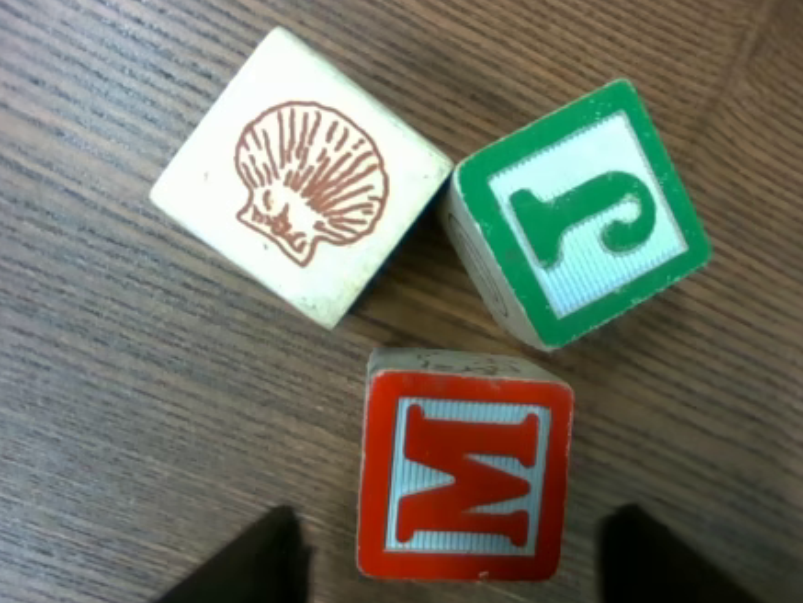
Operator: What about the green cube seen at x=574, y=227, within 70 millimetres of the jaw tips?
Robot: Yes.
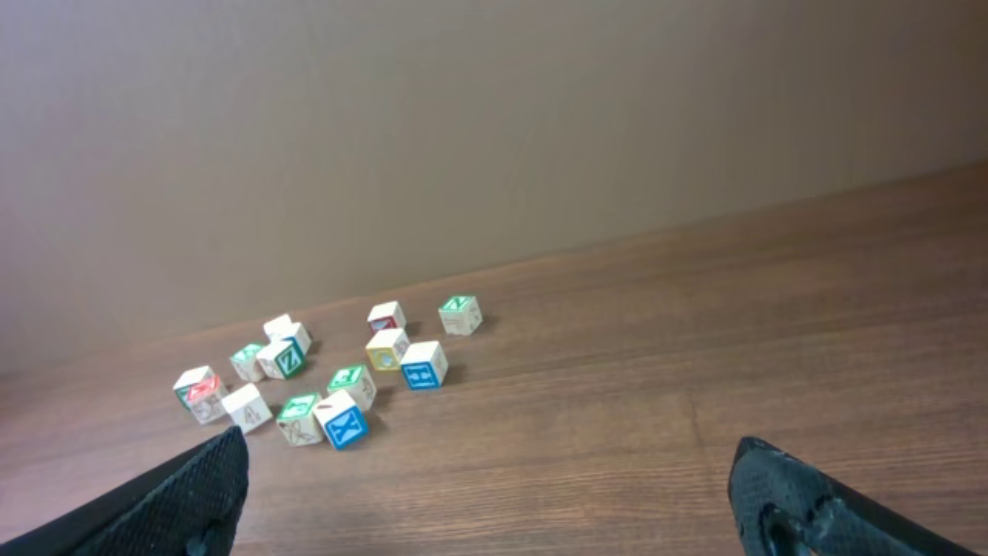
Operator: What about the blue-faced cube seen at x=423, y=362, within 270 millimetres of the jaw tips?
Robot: No.
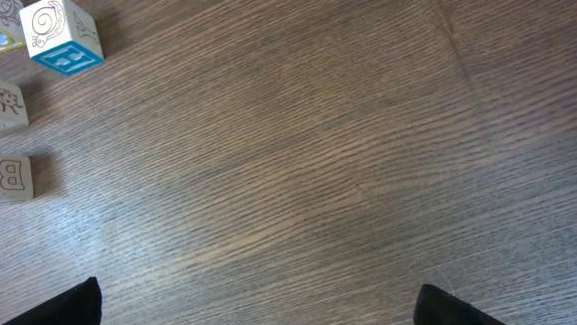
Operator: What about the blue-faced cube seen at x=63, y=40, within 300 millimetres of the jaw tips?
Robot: Yes.
